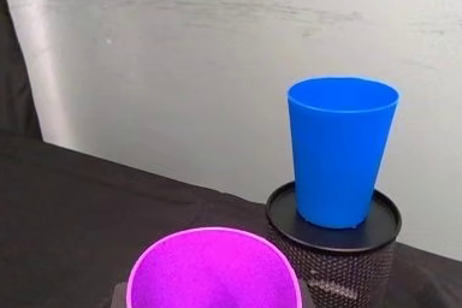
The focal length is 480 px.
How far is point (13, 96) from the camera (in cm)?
96.2
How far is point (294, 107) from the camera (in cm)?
27.6
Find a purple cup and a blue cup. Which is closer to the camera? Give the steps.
Purple cup: pixel (213, 294), depth ≈ 16.9 cm
Blue cup: pixel (341, 117), depth ≈ 25.4 cm
Compare the depths: 16.9 < 25.4
Closer to the camera: purple cup
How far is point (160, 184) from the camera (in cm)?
54.1
